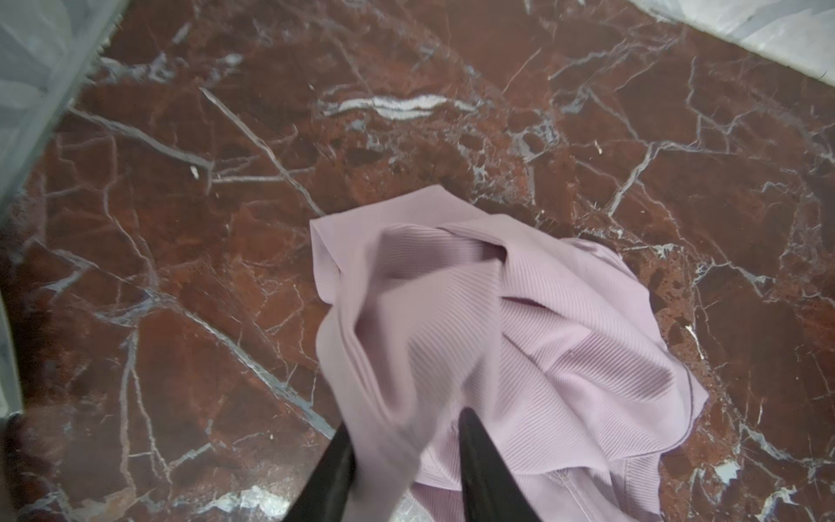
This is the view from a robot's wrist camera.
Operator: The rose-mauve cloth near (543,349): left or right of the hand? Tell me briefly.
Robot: Right, I think.
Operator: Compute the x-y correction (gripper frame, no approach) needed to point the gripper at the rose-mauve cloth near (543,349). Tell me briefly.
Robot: Shift 7.6cm right and 3.2cm down.
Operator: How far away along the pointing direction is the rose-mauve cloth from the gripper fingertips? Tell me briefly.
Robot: 6.8cm ahead.
